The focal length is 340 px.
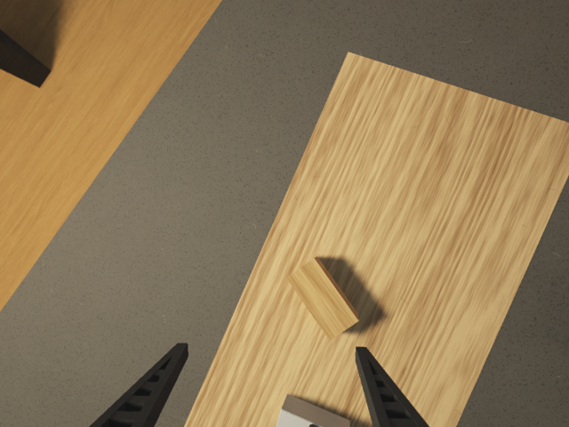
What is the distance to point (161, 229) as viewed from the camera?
16.24 inches

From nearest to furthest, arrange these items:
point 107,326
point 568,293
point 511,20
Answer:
point 568,293
point 511,20
point 107,326

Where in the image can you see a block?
[323, 298]

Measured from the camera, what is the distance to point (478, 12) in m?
0.360

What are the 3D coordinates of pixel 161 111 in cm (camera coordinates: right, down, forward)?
(-15.3, -12.7, 42.4)

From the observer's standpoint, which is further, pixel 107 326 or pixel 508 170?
pixel 107 326

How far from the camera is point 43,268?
440 millimetres

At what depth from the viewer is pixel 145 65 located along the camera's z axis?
1341 millimetres

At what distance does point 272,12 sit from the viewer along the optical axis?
40.5cm

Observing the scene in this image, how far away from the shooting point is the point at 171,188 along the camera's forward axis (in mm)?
414

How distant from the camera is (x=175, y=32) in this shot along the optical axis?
4.350 feet

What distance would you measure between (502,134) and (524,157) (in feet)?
0.101

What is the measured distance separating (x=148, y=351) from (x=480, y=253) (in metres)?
0.385

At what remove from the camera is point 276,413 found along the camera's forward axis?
37.1 centimetres

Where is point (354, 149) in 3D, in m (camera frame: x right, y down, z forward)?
(0.077, -0.070, 0.375)

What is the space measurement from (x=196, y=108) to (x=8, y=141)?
4.879ft

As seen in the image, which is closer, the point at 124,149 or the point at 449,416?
the point at 449,416

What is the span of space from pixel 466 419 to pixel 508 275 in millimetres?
148
